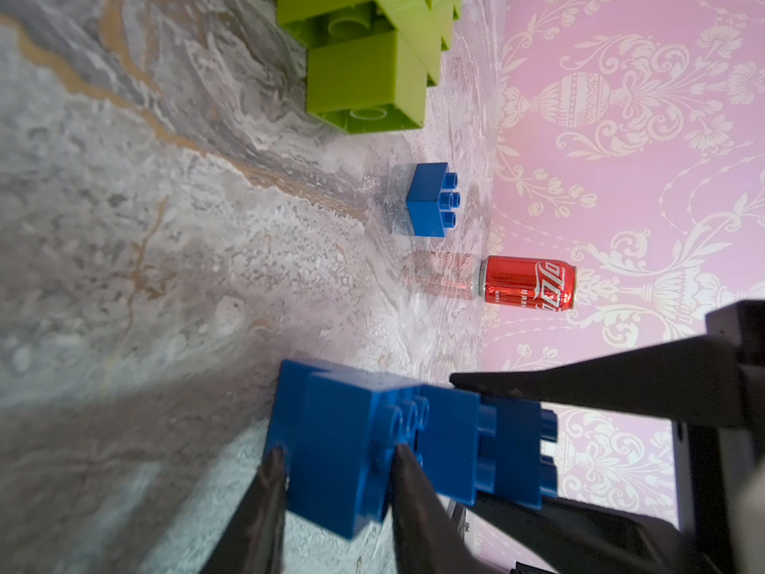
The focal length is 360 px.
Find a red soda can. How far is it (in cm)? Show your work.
Position in the image: (527, 282)
Endpoints: (524, 306), (529, 259)
Size in pixels = sqrt((529 - 524)**2 + (306 - 259)**2) = 47 px
Physical size ~ 6.1 cm
Depth = focal length * physical size / size in pixels = 360 * 6.1 / 47 = 46.7 cm
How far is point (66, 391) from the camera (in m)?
0.06
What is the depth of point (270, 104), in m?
0.11
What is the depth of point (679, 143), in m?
0.53
